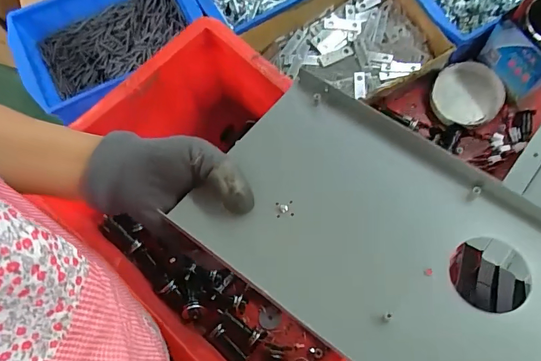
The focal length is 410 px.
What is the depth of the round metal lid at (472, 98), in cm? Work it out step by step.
Edge pixels: (430, 95), (506, 95)
True span ≈ 11.0 cm
Span in the image = 506 - 430 = 76 px
Distance from the camera = focal length × true span / span in the image = 410 × 11.0 / 76 = 59.3 cm
